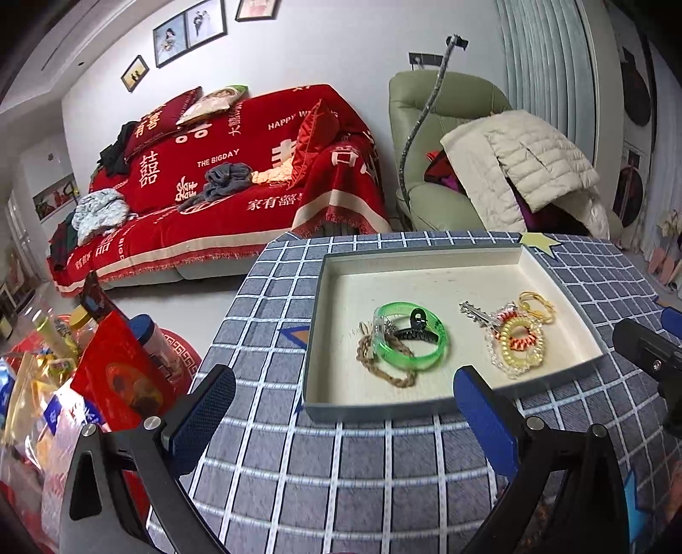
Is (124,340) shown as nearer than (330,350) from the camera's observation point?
No

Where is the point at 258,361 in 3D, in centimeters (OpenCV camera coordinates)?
(-8.8, 7.1, 25.4)

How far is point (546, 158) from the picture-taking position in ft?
1.56

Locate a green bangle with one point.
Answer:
(411, 341)

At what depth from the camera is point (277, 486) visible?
0.15 meters

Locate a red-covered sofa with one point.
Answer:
(222, 192)

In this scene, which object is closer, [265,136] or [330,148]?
[330,148]

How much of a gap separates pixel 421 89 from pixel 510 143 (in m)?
0.67

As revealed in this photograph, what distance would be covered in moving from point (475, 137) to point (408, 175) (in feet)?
1.17

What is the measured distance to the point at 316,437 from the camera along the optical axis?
0.19 metres

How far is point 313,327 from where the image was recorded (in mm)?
241

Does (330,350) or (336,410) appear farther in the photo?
(330,350)

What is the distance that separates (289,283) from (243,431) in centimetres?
21.0

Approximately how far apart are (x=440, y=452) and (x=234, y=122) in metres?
1.75

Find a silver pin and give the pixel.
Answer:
(475, 313)

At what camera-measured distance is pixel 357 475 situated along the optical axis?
0.16 metres

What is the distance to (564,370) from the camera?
0.515 feet

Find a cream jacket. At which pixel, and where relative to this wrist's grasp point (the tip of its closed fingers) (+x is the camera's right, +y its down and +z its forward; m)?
(512, 171), offset (0.444, -0.354, 0.408)

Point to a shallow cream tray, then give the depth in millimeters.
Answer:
(426, 411), 181 millimeters

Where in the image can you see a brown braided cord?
(384, 367)

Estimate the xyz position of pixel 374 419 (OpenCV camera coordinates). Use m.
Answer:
(0.024, 0.099, 0.187)

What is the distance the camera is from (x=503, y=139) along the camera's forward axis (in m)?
0.56

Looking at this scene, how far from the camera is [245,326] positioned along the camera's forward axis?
0.960 feet
